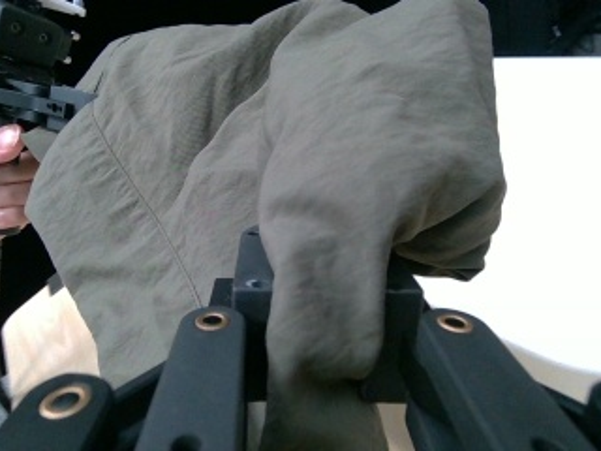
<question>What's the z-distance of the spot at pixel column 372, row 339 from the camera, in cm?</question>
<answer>~7.2 cm.</answer>
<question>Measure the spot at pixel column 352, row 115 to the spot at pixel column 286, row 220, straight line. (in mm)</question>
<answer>~25 mm.</answer>
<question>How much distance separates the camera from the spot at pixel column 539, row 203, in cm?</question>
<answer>~31.9 cm.</answer>
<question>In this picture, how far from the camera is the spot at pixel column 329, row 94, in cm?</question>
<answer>~8.7 cm.</answer>
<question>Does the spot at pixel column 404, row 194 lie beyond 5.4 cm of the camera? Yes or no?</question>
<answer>Yes.</answer>
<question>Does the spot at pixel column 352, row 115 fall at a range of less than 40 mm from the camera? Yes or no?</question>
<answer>No.</answer>
